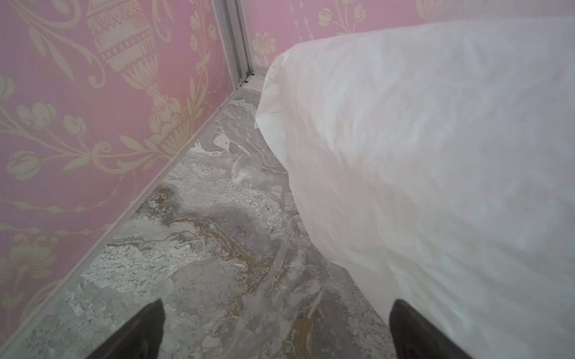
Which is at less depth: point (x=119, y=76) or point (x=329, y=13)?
That's point (x=119, y=76).

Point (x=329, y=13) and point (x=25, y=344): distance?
That's roughly 495 mm.

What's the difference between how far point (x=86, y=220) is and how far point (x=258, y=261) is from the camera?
Something like 69 mm.

